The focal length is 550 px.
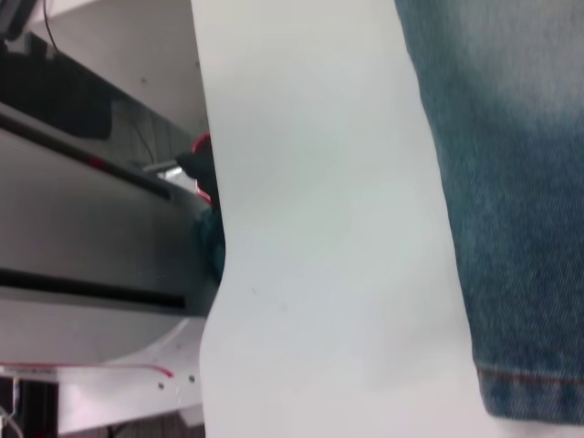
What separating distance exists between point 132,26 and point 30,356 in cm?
38.7

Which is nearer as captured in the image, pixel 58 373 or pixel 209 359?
pixel 209 359

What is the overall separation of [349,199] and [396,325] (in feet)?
0.200

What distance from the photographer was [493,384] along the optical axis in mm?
212

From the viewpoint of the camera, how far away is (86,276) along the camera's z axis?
20.43 inches

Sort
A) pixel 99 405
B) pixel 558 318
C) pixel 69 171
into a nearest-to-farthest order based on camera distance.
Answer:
pixel 558 318 < pixel 69 171 < pixel 99 405

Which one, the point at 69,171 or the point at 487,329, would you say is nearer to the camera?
the point at 487,329

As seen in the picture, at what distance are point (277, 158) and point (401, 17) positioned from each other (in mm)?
87

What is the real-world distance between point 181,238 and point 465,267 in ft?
1.609

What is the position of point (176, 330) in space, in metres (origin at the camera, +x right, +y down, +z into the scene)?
(-0.152, 0.139, 0.696)

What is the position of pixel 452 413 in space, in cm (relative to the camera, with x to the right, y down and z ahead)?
(6.1, 7.6, 22.0)

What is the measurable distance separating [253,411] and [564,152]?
0.565 ft

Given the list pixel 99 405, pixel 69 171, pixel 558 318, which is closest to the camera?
pixel 558 318

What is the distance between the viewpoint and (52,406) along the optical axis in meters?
0.827

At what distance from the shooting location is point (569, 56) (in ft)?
0.728

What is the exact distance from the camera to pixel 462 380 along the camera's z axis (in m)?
0.221

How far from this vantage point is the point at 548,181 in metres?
0.214

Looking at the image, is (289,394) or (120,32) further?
(120,32)

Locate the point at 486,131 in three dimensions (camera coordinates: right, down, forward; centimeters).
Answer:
(7.6, -3.6, 22.4)

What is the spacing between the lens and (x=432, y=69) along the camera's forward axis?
0.238 metres

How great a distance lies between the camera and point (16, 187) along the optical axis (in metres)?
0.478

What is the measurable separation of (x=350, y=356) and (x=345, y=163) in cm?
8.8

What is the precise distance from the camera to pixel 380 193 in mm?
251
